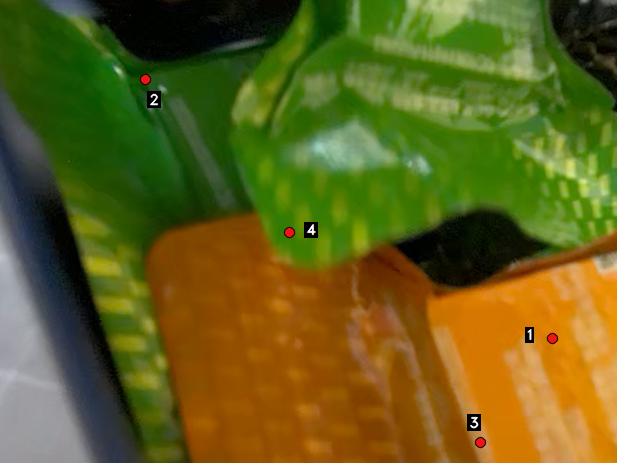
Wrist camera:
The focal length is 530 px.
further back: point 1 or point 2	point 2
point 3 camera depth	6 cm
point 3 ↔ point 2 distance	7 cm
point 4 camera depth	7 cm
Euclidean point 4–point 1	3 cm
